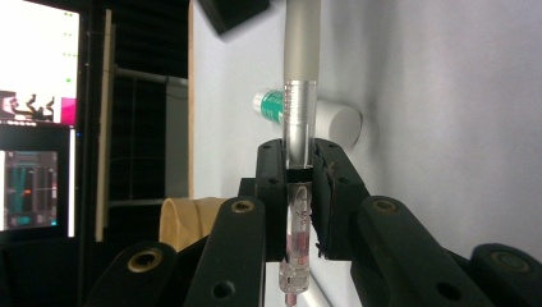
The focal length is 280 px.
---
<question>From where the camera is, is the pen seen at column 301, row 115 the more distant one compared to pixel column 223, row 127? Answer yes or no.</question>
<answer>No.</answer>
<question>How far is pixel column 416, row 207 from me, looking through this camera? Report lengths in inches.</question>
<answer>Approximately 5 in.</answer>
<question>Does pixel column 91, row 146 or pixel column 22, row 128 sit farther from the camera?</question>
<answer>Pixel column 22, row 128.</answer>
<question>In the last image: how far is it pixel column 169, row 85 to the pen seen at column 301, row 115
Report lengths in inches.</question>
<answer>Approximately 73 in.</answer>
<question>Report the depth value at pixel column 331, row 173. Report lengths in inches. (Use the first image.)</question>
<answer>Approximately 3 in.</answer>
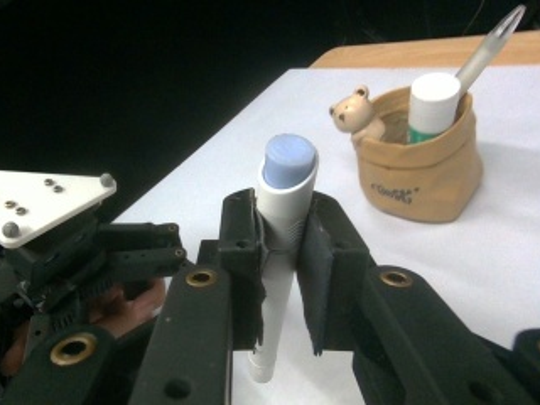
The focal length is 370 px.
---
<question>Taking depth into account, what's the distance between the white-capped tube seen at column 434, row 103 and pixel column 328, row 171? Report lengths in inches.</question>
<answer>Approximately 7 in.</answer>
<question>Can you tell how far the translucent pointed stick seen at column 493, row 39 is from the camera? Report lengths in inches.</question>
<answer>Approximately 9 in.</answer>
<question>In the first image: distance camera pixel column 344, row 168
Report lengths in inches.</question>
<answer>Approximately 3 in.</answer>
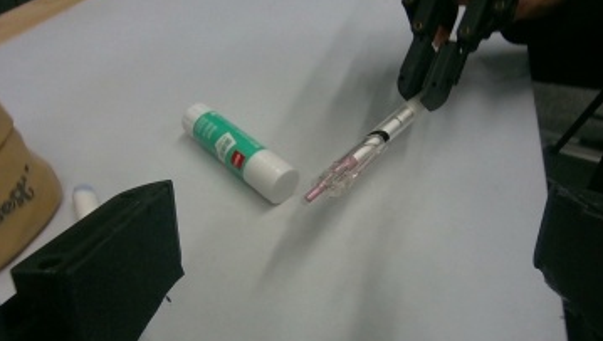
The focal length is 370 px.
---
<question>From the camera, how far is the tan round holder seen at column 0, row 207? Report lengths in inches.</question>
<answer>Approximately 8 in.</answer>
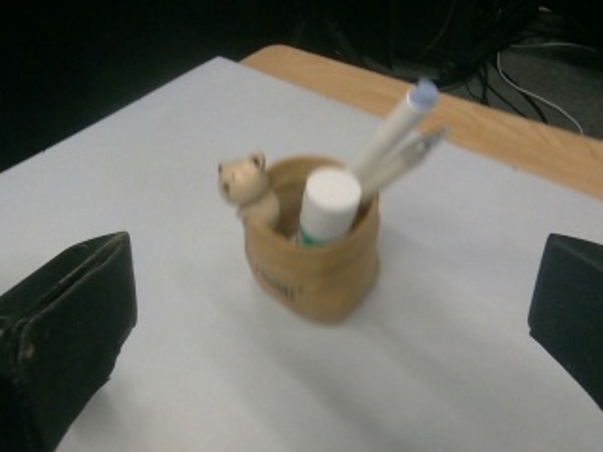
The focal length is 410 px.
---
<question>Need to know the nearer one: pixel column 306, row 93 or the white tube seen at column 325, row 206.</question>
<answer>The white tube seen at column 325, row 206.</answer>
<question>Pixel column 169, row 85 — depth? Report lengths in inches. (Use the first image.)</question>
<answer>Approximately 70 in.</answer>
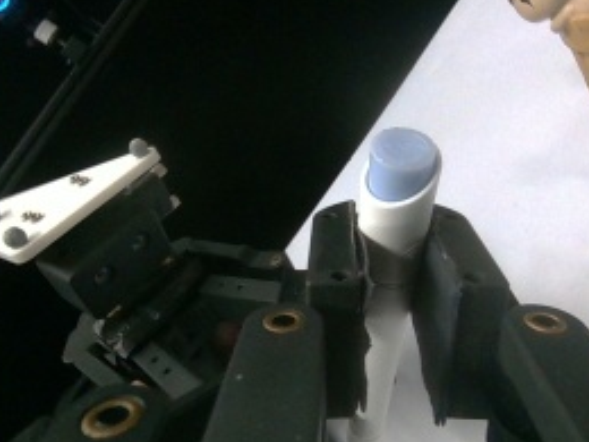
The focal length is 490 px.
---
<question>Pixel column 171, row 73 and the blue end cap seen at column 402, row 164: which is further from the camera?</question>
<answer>Pixel column 171, row 73.</answer>
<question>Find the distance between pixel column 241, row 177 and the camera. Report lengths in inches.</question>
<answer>Approximately 40 in.</answer>
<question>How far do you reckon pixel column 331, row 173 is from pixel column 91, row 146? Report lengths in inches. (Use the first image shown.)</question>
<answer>Approximately 52 in.</answer>
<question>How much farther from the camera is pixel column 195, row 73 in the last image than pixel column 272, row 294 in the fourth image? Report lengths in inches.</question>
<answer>27 in.</answer>
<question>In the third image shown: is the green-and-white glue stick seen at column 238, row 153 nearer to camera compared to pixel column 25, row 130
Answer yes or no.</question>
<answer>Yes.</answer>
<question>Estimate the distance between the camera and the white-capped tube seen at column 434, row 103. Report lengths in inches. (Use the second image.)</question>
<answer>Approximately 8 in.</answer>
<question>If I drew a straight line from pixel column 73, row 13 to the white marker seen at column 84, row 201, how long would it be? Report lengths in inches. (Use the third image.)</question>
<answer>Approximately 12 in.</answer>
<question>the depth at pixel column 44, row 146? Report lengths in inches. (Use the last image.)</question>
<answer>Approximately 38 in.</answer>
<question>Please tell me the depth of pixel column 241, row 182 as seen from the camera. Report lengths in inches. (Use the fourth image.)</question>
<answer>Approximately 8 in.</answer>
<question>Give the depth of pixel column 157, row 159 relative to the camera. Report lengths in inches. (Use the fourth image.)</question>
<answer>Approximately 16 in.</answer>
